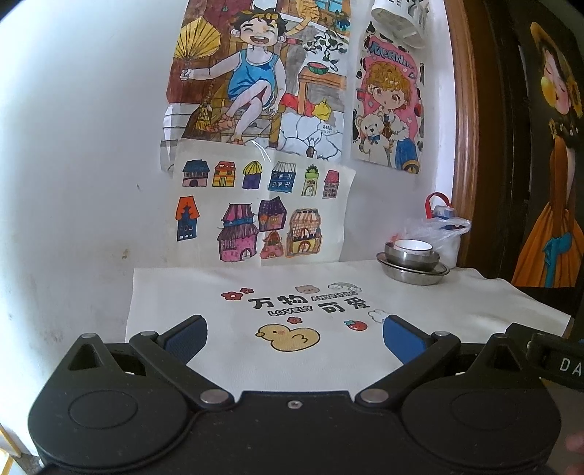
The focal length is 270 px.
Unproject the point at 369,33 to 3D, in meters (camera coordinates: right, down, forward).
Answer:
(0.189, -0.552, 0.507)

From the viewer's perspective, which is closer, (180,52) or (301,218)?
(180,52)

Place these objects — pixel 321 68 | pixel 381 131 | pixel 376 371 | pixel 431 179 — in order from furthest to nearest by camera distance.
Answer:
1. pixel 431 179
2. pixel 381 131
3. pixel 321 68
4. pixel 376 371

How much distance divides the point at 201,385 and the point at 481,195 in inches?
32.67

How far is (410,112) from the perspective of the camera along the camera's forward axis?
631mm

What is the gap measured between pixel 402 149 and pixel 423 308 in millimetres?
444

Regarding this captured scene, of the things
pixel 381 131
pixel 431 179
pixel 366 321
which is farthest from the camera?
pixel 431 179

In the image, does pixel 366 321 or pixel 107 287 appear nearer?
pixel 366 321

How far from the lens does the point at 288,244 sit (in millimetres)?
564

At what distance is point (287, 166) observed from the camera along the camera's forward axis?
52.2cm

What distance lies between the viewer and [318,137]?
1.756 ft

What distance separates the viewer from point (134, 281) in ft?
1.27

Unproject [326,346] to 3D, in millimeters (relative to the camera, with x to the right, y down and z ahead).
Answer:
(34, 104, 289)

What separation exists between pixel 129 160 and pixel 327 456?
494 mm

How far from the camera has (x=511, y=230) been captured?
72.6 centimetres

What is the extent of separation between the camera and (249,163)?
19.17 inches

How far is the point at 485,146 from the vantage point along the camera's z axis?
60.7 cm

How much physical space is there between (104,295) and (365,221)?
23.47 inches

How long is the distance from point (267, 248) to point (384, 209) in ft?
1.06

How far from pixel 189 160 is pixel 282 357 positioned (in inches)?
14.33

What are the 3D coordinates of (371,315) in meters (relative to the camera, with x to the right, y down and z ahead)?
(0.110, 0.089, 0.373)

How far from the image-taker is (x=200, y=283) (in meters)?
0.42

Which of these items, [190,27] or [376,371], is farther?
[190,27]
